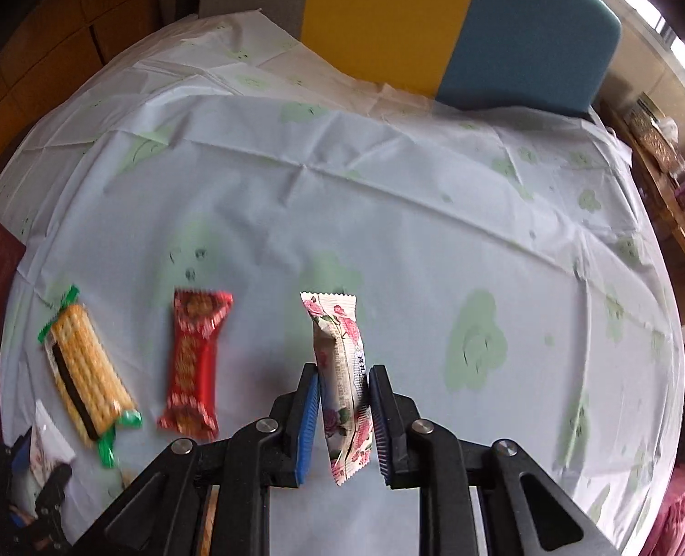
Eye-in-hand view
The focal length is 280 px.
**So how far away from us is the spot at x=349, y=324 in this picture in mm? Reply in plain English.**
Depth: 115 mm.

**Need depth of the spot at x=530, y=182 from the camera. In mm, please. Reply in plain English.**
Looks like 364 mm.

**Does the camera see the spot at x=284, y=413 from a shorter distance than the spot at x=296, y=335?**
Yes.

**Tell me how far it is between the spot at x=176, y=187 and the spot at x=243, y=117. In mm, please. Reply in plain English.**
approx 90 mm

**Next, the distance between the spot at x=349, y=324 and the spot at x=530, y=182. In mm, please. Reply in plain English.**
approx 430 mm

**Estimate depth: the spot at x=273, y=87. In mm, please. Reply in plain English.**
That's 376 mm.

